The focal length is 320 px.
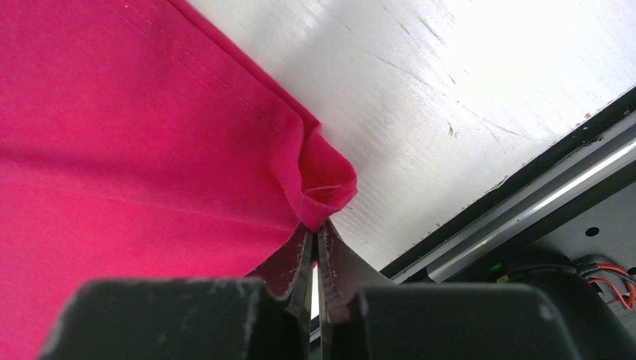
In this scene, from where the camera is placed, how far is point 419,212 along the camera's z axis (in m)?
0.178

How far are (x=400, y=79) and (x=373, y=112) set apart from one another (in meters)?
0.019

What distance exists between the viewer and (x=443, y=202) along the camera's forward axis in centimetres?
17.3

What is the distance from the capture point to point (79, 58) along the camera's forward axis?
0.497ft

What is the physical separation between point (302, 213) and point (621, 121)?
0.153 m

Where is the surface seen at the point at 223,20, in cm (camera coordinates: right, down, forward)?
(-4.0, -6.8, 14.0)

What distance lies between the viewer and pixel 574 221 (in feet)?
0.550

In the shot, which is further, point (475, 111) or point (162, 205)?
point (162, 205)

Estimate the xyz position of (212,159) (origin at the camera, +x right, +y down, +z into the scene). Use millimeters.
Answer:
(-54, -10, 168)

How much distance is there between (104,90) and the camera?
0.515 feet

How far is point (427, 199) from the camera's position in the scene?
0.173m

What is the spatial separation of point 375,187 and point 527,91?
0.081 meters

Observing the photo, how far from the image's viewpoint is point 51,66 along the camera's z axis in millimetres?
155

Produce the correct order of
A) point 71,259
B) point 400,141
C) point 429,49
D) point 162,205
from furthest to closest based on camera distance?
point 71,259
point 162,205
point 400,141
point 429,49

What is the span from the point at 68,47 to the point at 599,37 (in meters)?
0.230

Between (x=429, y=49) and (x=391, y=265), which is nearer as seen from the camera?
(x=429, y=49)

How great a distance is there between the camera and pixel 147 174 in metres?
0.174

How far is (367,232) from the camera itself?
0.188 m

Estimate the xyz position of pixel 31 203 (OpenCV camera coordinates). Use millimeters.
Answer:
(-170, 16, 192)

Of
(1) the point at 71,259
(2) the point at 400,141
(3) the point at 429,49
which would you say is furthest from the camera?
(1) the point at 71,259

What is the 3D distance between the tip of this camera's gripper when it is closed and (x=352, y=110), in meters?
0.053

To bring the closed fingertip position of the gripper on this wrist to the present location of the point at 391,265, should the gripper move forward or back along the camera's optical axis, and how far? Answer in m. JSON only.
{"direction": "forward", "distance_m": 0.050}

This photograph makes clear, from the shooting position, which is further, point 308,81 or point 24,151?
point 24,151

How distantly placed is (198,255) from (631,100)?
0.233m

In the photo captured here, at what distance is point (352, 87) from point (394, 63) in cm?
2.1

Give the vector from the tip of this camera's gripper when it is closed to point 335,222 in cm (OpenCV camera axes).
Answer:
(1.3, 0.8, 3.7)

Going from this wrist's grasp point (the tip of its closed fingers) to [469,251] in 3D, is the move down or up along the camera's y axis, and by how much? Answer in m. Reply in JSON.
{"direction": "down", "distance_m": 0.026}
